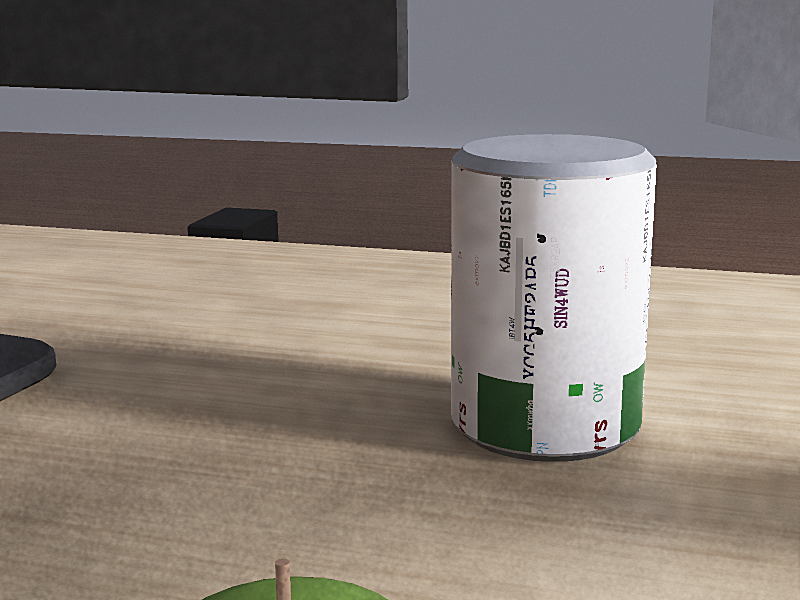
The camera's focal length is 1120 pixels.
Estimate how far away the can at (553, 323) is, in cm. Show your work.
Physical size ≈ 12.4 cm
Edge pixels: (553, 134), (553, 461)
Size in the image = 461 - 134 = 327 px
Distance = focal length × physical size / size in the image = 1120 × 12.4 / 327 = 42.5 cm
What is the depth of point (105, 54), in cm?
35.8
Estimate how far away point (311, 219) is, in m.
3.563
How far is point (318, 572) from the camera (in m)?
0.336
